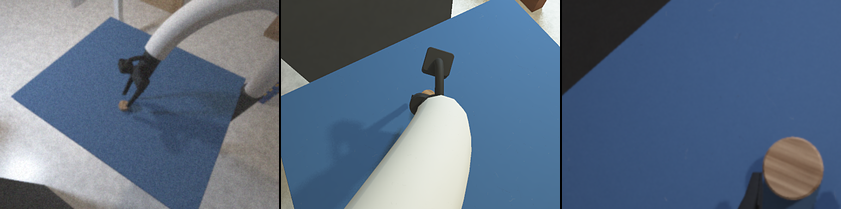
how far away is the cylinder at 793,168 from the camera in this shot
Report lengths in m.

about 0.15 metres

Looking at this photo, is the spot at 630,42 farther from the camera than the spot at 700,46? Reply YES or NO.

YES

Hey, which is nearer the camera, the spot at 703,66 or the spot at 565,146?

the spot at 703,66

